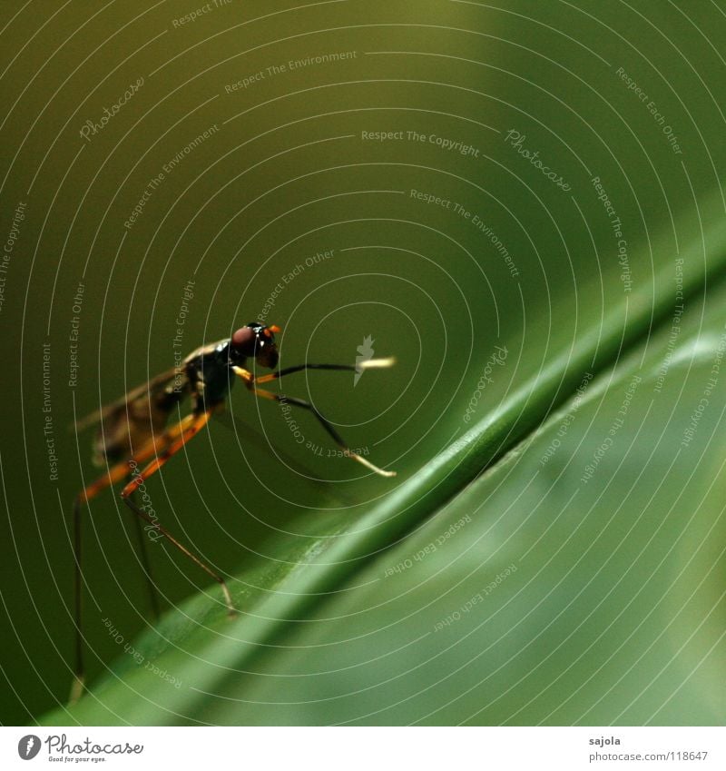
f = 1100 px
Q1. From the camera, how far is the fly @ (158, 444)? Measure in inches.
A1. Looks like 1.4 inches.

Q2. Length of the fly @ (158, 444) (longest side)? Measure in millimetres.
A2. It comes to about 14 millimetres.

